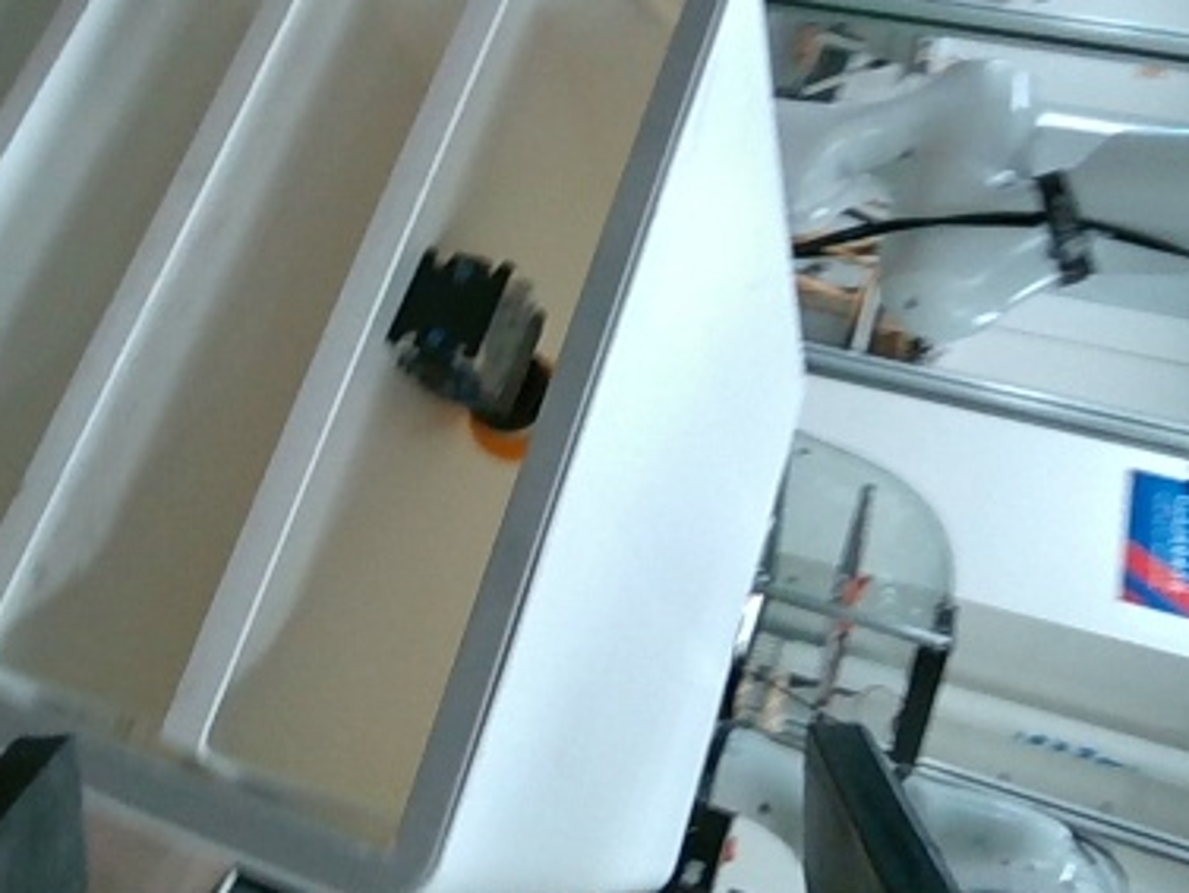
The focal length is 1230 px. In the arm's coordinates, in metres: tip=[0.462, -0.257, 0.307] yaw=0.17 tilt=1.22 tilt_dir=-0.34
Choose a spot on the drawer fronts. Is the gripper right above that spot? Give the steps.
Drawer fronts: pixel (439, 863)
Going straight down, the gripper lands: left of the picture
Error right in the picture ≈ 0.038 m
Error up in the picture ≈ -0.096 m
Picture right, in the arm's axes = (cos(yaw), sin(yaw)) = (cos(0.17), sin(0.17)) = (0.986, 0.169)
Picture up, in the arm's axes = (-sin(yaw), cos(yaw)) = (-0.169, 0.986)
Move = error right * picture right + error up * picture up = 0.038 * (0.986, 0.169) + (-0.096) * (-0.169, 0.986) = (0.054, -0.088) m
New position = tip + move = (0.462, -0.257) + (0.054, -0.088) = (0.516, -0.345) m
Length of the move = sqrt(0.054^2 + (-0.088)^2) = 0.103 m
Lined up (within 0.02 m)? 0.103 >= 0.02, so no
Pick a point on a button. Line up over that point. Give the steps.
Button: pixel (474, 351)
Going straight down, the gripper lands: left of the picture
Error right in the picture ≈ 0.159 m
Error up in the picture ≈ -0.057 m
Picture right, in the arm's axes = (cos(yaw), sin(yaw)) = (cos(0.17), sin(0.17)) = (0.986, 0.169)
Picture up, in the arm's axes = (-sin(yaw), cos(yaw)) = (-0.169, 0.986)
Move = error right * picture right + error up * picture up = 0.159 * (0.986, 0.169) + (-0.057) * (-0.169, 0.986) = (0.166, -0.029) m
New position = tip + move = (0.462, -0.257) + (0.166, -0.029) = (0.628, -0.286) m
Length of the move = sqrt(0.166^2 + (-0.029)^2) = 0.169 m
Lined up to begin with (within 0.02 m)? 0.169 >= 0.02, so no
